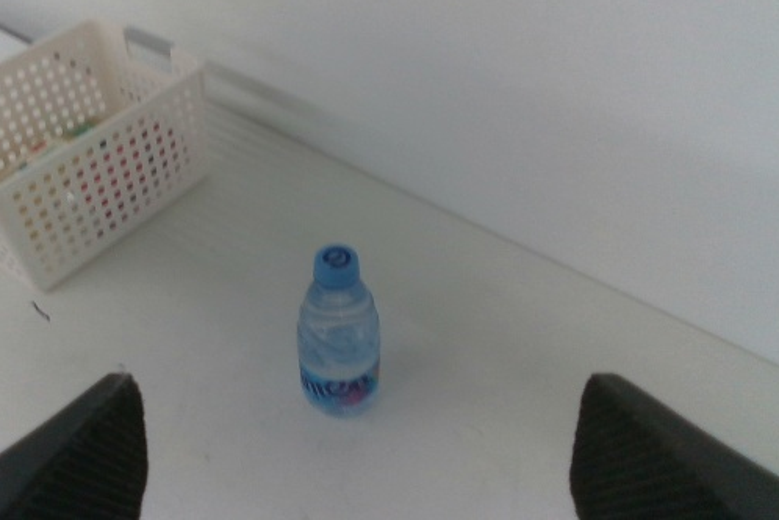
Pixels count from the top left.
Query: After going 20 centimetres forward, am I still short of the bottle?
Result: Yes.
